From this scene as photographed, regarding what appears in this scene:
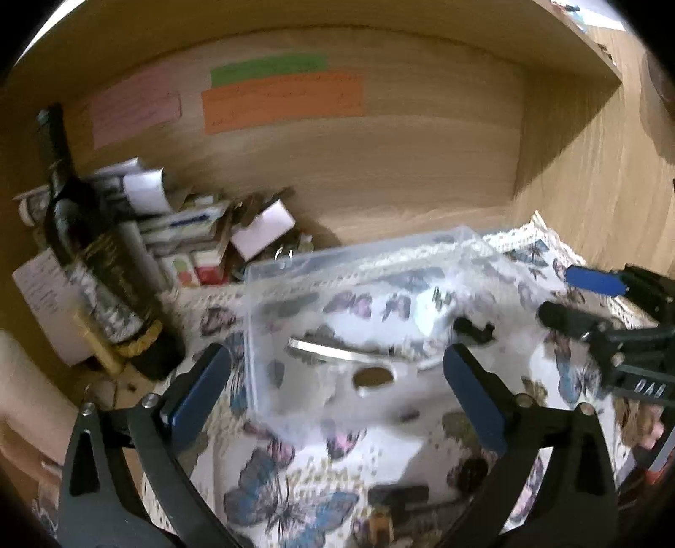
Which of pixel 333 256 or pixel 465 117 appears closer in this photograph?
pixel 333 256

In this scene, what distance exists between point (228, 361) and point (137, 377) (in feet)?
0.74

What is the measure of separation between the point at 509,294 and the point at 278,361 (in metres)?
0.29

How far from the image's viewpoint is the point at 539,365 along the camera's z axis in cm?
19.7

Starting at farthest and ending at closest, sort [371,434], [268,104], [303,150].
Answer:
[303,150] > [268,104] > [371,434]

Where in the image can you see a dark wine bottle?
[85,235]

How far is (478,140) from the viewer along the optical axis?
345 mm

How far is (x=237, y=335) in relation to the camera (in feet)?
0.83

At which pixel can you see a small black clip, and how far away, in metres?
[472, 328], 0.237 metres

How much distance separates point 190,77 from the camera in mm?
211

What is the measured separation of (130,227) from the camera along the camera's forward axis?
17.8 cm

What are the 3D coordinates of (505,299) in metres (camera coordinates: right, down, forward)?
(0.211, 0.034, 0.278)

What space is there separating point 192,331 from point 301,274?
0.14m

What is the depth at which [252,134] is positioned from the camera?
280 millimetres

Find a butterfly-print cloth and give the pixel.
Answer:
(295, 497)

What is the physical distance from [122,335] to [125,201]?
12.3cm

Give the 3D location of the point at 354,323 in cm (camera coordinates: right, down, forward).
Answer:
(1.8, 5.4, 27.2)

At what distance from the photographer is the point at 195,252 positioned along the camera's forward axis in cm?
23.9

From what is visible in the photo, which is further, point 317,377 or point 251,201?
point 251,201

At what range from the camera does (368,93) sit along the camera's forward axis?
0.28 meters

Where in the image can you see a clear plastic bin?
[270, 337]
